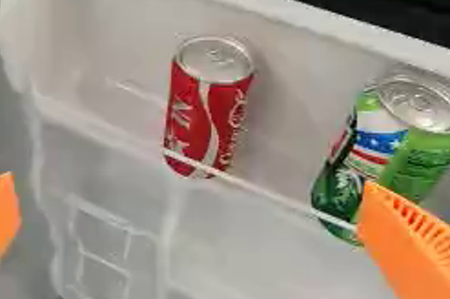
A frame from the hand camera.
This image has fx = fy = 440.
I need to know which is nearer the camera, the red can near [210, 106] or the green can near [412, 159].
The green can
is the red can near [210, 106] thinner than 2.4 cm across
Write 1 for yes and 0 for no.
0
Longest side of the red can near [210, 106] — how long?
9.3 cm
